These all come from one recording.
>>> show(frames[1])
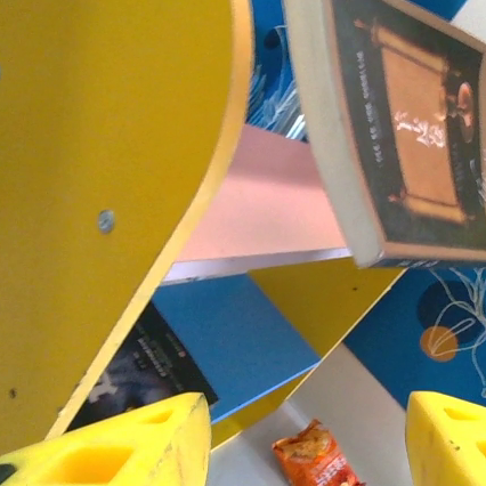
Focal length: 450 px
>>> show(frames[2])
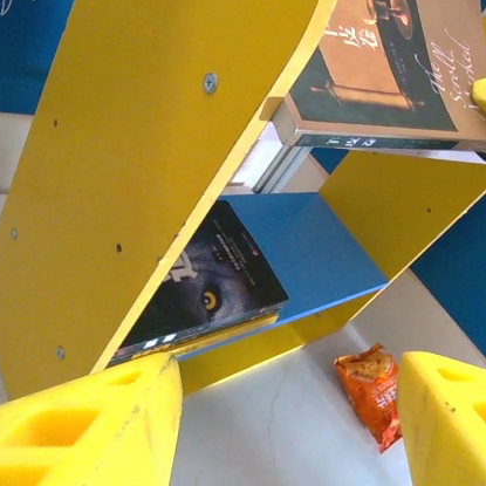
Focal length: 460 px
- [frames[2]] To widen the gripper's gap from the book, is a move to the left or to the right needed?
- Left
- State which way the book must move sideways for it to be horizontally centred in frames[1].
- Left
